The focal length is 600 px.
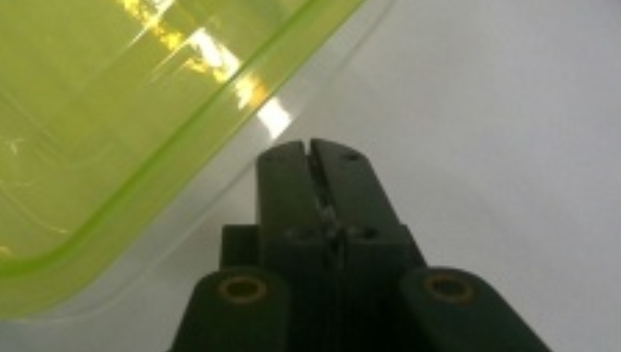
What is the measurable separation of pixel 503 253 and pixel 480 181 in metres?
0.02

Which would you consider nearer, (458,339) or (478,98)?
(458,339)

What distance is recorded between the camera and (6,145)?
13.3 centimetres

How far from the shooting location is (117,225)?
0.13 meters

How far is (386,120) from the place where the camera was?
6.15 inches

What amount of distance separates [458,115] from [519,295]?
4.7 centimetres

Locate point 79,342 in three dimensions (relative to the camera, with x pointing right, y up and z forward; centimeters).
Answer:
(-4.8, -3.4, 12.1)

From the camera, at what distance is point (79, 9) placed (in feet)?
0.47

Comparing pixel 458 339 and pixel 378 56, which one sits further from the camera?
pixel 378 56

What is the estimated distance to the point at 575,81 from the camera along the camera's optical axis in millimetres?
166

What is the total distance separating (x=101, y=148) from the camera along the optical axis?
13.7 cm

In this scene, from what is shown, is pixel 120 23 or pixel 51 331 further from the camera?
pixel 120 23

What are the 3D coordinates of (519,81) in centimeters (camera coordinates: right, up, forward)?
(5.5, 2.5, 16.4)

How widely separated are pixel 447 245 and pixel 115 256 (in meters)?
0.08

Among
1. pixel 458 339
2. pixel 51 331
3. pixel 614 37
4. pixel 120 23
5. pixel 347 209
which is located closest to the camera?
pixel 458 339

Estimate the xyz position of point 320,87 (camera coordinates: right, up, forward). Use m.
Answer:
(0.002, 0.022, 0.151)

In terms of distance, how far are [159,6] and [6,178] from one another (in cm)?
5.6

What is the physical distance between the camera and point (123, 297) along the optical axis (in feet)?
0.41

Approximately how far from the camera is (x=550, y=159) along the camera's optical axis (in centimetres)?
16.1

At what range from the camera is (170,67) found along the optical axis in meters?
0.14

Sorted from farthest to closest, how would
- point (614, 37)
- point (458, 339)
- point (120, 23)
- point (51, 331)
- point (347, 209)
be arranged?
point (614, 37) → point (120, 23) → point (51, 331) → point (347, 209) → point (458, 339)

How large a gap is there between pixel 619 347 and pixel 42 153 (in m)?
0.14
